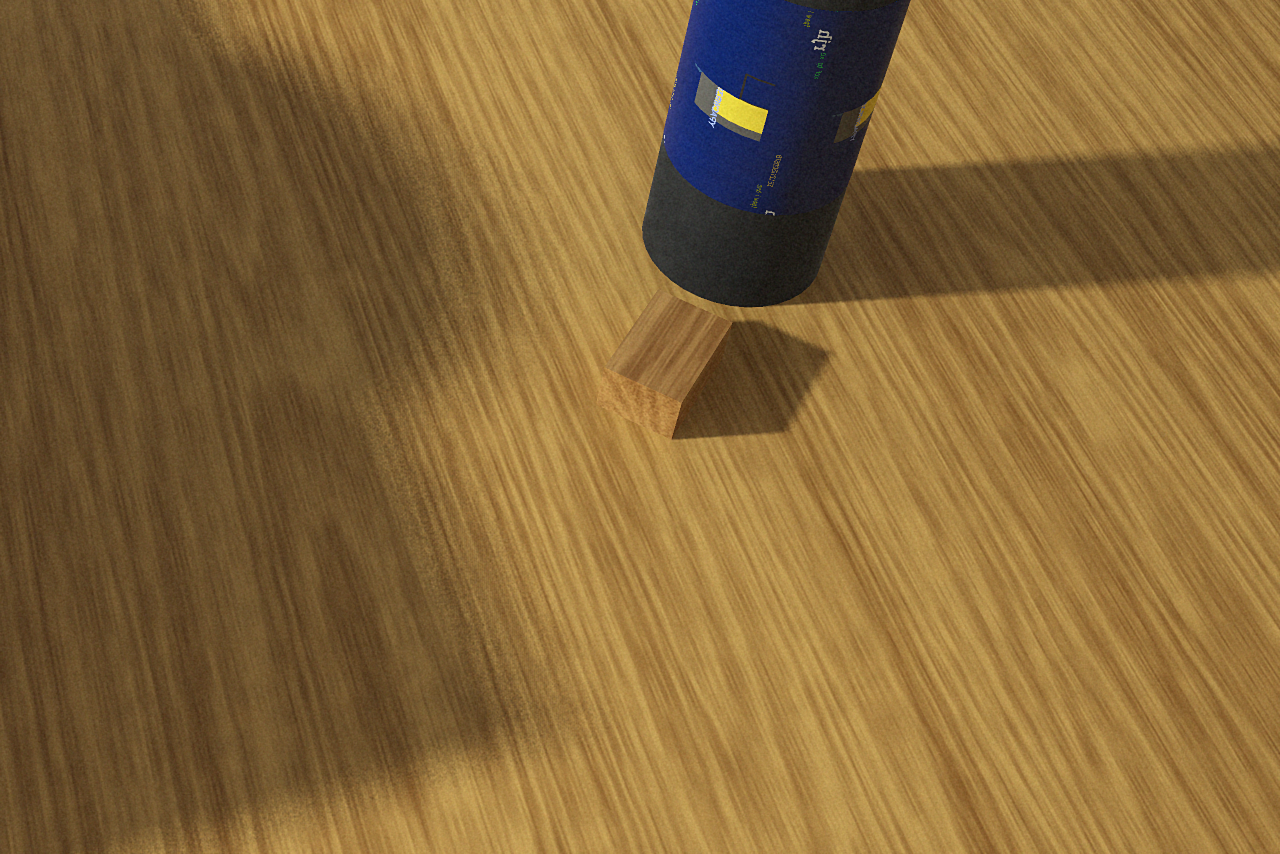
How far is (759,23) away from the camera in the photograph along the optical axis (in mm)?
497

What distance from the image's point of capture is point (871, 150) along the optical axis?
0.64m

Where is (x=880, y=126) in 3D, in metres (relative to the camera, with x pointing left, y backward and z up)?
(-0.086, -0.646, 0.107)

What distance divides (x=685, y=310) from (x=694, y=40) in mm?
80

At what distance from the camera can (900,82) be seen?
66.5cm

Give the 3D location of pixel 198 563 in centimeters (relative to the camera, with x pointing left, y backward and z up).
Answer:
(11.6, -47.7, -3.6)

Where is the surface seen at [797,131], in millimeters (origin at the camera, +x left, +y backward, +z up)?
(-45, -520, 85)

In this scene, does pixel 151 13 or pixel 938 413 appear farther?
pixel 151 13

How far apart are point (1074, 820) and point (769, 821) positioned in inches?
3.22

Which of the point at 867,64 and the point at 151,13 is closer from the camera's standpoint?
the point at 867,64

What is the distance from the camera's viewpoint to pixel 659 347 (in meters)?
0.53

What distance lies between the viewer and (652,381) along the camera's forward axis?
524 millimetres

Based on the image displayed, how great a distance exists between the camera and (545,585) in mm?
492

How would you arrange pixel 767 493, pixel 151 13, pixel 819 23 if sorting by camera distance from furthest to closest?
pixel 151 13
pixel 767 493
pixel 819 23

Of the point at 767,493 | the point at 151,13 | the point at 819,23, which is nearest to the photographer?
the point at 819,23

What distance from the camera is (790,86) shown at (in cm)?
50.8

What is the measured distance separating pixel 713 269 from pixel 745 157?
0.152 ft

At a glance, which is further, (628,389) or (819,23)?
(628,389)

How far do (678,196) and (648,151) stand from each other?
0.216 ft

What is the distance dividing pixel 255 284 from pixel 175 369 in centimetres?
4.1

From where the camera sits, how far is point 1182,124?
0.68 metres

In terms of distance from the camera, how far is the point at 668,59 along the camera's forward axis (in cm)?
65.1

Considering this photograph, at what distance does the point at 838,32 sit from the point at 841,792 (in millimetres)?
204
